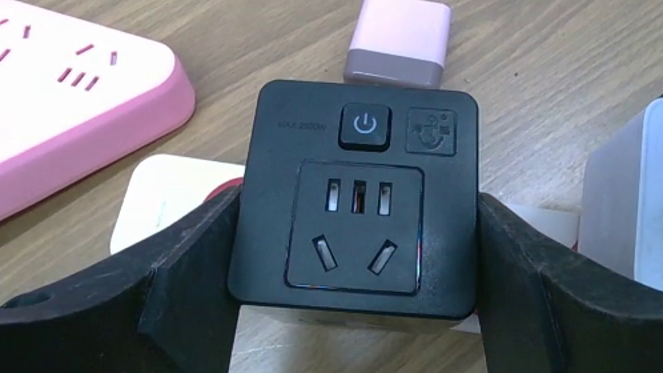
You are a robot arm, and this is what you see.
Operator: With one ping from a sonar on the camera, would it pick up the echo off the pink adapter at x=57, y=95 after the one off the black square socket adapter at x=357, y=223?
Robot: yes
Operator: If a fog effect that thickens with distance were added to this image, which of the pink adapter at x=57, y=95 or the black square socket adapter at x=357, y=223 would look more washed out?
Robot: the pink adapter
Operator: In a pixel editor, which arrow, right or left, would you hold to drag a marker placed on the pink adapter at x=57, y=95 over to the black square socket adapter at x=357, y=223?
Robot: right
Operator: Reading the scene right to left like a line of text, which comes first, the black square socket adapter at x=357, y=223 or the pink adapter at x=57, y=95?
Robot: the black square socket adapter
